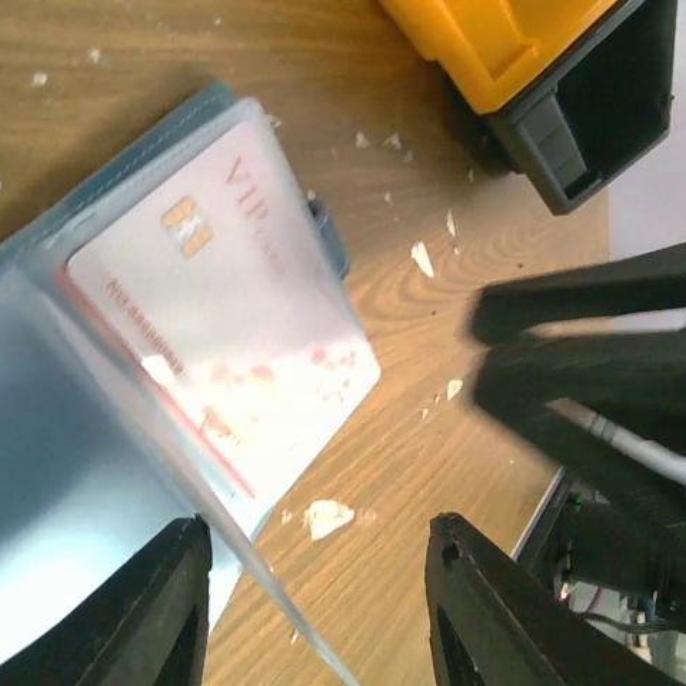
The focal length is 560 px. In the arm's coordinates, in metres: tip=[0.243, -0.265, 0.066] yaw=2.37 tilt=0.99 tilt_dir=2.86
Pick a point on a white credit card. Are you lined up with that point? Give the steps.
White credit card: pixel (212, 279)
Going straight down, the gripper lands at: (131, 496)
Gap right in the picture: about 0.014 m
Gap up in the picture: about 0.049 m
Picture right, in the arm's axes = (cos(yaw), sin(yaw)) = (cos(2.37), sin(2.37)) = (-0.717, 0.697)
Picture up, in the arm's axes = (-sin(yaw), cos(yaw)) = (-0.697, -0.717)
Move = gap right * picture right + gap up * picture up = 0.014 * (-0.717, 0.697) + 0.049 * (-0.697, -0.717) = (-0.044, -0.025) m
New position = tip + move = (0.243, -0.265) + (-0.044, -0.025) = (0.199, -0.290) m
Length of the move = sqrt((-0.044)^2 + (-0.025)^2) = 0.051 m
Lined up (within 0.02 m)? 0.051 >= 0.02, so no
